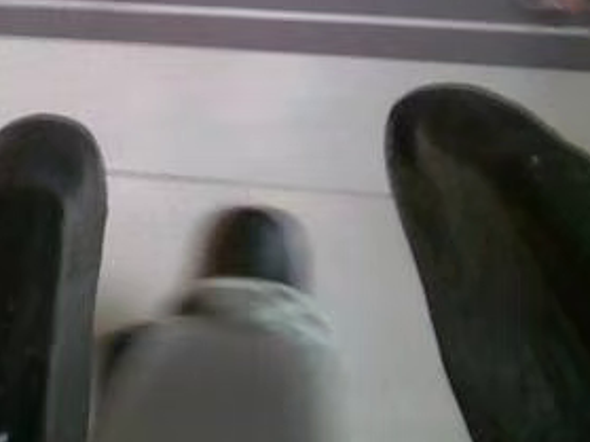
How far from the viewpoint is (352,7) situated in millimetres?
628

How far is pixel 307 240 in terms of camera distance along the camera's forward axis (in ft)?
2.098

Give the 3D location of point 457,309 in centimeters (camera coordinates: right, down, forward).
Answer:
(1.6, 0.8, 9.0)

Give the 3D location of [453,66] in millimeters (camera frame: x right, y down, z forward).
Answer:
(114, -113, 640)

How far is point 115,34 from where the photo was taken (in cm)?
61.2

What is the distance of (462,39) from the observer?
63.9 cm

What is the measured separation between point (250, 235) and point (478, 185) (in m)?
0.549

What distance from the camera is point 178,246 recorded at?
635 mm

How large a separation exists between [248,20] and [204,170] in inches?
4.54

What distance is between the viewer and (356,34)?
631mm

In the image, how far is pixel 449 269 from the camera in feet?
0.297

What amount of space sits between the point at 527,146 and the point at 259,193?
1.820 feet

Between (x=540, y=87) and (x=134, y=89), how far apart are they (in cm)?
29.5

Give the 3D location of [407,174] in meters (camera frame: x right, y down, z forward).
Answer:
(0.012, -0.005, 0.098)

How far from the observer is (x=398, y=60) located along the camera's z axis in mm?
636

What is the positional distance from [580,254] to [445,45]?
0.588 metres

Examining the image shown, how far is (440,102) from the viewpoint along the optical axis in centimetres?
9.5
